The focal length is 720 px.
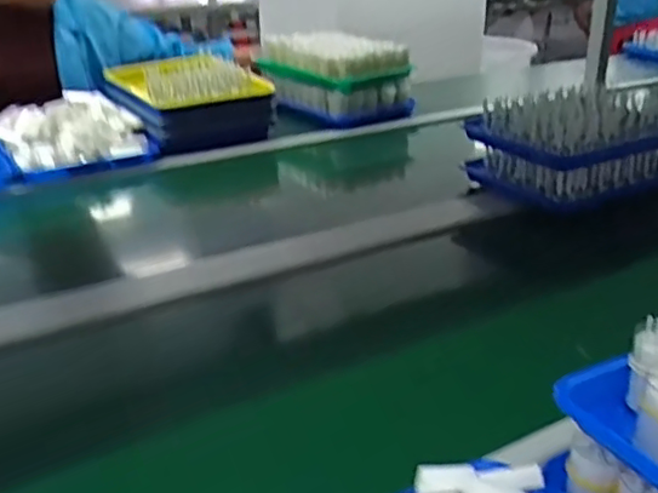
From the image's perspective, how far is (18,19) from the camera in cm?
146.8

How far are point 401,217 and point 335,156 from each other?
232 millimetres

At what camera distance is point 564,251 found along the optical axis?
3.770 feet

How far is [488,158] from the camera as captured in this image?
1132 millimetres

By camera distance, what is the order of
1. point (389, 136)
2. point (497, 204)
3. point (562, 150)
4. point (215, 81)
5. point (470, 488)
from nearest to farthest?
point (470, 488) < point (562, 150) < point (497, 204) < point (215, 81) < point (389, 136)

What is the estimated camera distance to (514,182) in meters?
1.109

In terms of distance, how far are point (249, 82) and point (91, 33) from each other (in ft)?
1.489

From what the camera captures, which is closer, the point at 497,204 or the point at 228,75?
the point at 497,204

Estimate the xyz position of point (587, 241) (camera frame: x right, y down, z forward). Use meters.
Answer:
(0.405, -0.008, 1.112)

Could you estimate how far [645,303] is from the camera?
3.545 ft

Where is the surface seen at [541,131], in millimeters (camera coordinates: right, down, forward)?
(308, -167, 1037)

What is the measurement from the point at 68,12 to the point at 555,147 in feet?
3.474

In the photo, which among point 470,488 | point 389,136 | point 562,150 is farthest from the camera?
point 389,136

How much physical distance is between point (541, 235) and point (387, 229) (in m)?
0.326

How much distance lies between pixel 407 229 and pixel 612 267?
14.96 inches

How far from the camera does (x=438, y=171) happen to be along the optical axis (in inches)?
62.72

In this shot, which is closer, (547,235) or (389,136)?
(547,235)

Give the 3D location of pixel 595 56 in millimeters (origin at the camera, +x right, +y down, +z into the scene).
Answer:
(615, -438, 1650)

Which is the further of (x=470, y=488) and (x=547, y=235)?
(x=547, y=235)

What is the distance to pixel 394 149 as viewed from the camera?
156.1 centimetres

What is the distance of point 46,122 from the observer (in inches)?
51.20

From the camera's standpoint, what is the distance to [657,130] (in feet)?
3.597

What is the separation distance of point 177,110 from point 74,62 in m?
0.398
